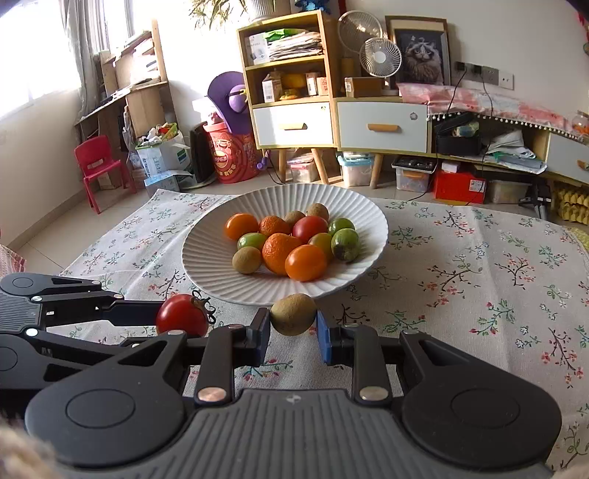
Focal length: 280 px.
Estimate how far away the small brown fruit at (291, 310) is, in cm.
15.1
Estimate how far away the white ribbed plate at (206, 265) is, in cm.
26.3
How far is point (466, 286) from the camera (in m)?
0.22
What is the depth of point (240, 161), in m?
1.35
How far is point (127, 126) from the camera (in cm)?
138.5
